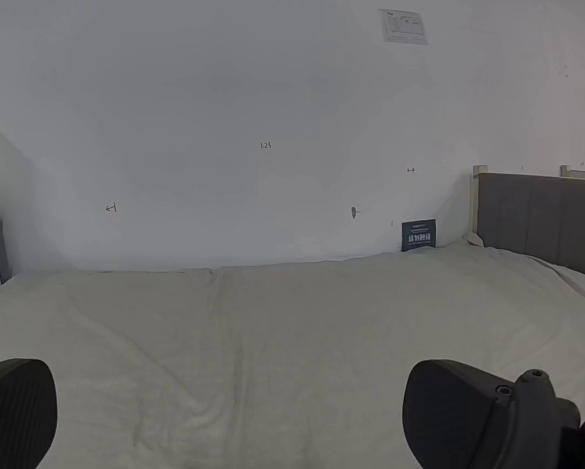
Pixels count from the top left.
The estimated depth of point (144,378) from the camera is 483 millimeters.
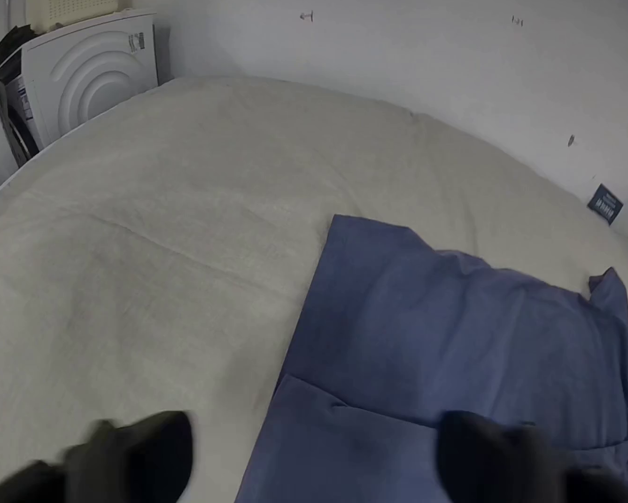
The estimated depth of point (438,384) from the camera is 178 millimeters.
